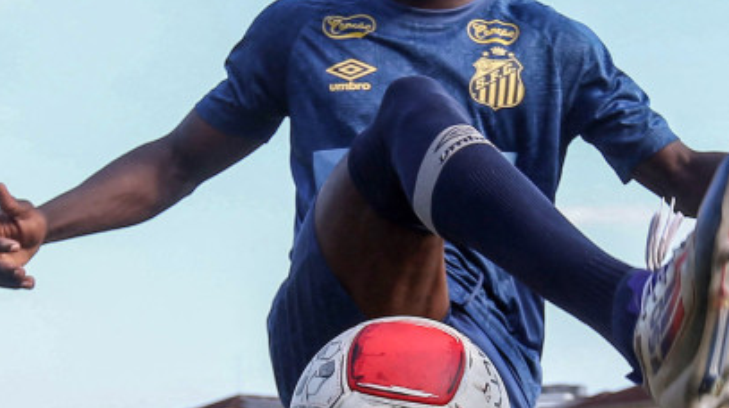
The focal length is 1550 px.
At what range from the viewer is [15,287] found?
4.16 meters

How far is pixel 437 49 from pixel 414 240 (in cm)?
79

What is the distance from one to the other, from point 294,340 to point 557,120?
1.01m

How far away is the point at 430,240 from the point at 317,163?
581 mm

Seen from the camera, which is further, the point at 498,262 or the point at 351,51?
the point at 351,51

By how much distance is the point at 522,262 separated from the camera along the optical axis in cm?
336

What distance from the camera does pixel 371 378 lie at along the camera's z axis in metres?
3.70

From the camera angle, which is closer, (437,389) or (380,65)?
(437,389)

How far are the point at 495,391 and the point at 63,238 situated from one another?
1.44 metres

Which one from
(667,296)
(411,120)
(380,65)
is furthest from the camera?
(380,65)

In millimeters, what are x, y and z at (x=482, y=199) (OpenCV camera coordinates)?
(260, -10, 3409)

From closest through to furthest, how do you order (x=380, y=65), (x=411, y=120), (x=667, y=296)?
(x=667, y=296) → (x=411, y=120) → (x=380, y=65)

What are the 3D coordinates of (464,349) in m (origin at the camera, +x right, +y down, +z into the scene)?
(0.25, 0.36, 3.86)

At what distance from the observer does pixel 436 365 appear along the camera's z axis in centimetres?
375

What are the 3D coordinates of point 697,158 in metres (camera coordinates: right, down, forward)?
(1.02, -0.14, 4.72)

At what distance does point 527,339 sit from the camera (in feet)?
14.5

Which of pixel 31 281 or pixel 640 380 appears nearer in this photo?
pixel 640 380

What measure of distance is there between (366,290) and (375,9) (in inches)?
39.0

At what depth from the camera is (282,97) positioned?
4773mm

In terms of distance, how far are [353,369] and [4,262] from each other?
1.06 meters

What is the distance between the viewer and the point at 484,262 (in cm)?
428

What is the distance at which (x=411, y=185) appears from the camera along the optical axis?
11.8 feet

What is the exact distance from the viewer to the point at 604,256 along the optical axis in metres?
3.30
